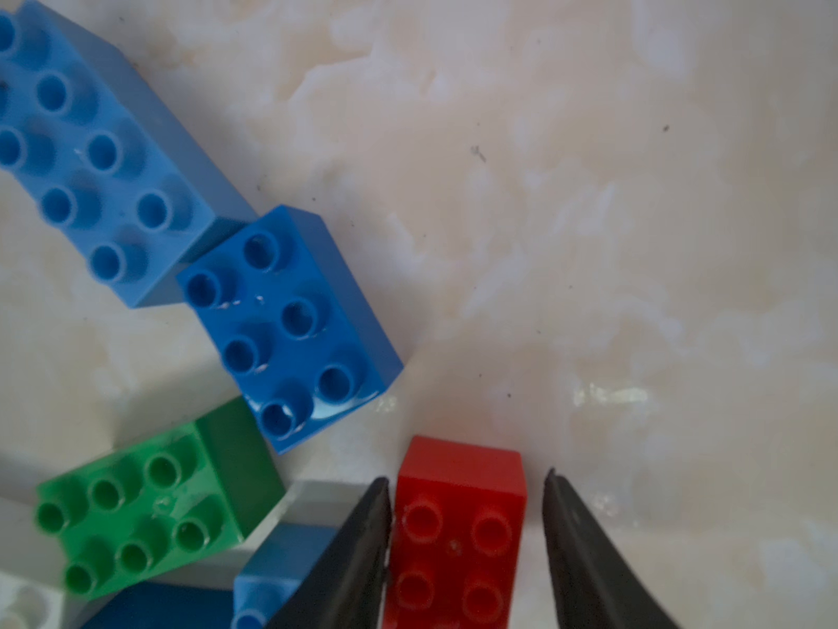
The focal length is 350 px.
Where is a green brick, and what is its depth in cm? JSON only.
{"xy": [164, 503], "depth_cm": 9.3}
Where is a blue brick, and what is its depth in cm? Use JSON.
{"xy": [273, 293], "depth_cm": 8.3}
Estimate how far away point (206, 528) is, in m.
0.089
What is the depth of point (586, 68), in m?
0.095
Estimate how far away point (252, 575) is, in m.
0.094
